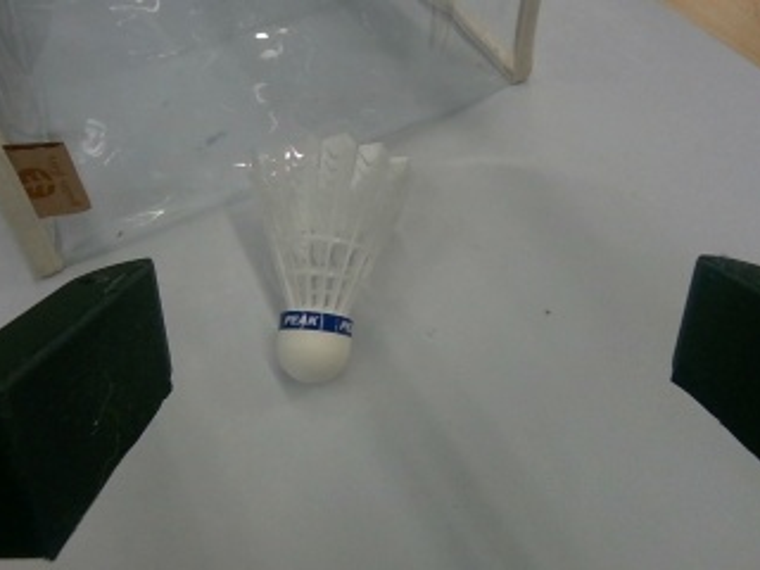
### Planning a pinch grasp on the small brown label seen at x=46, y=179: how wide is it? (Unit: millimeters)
About 20mm

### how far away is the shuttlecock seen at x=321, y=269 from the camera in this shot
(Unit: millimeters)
About 174mm

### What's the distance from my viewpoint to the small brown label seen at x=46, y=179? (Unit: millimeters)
About 177mm

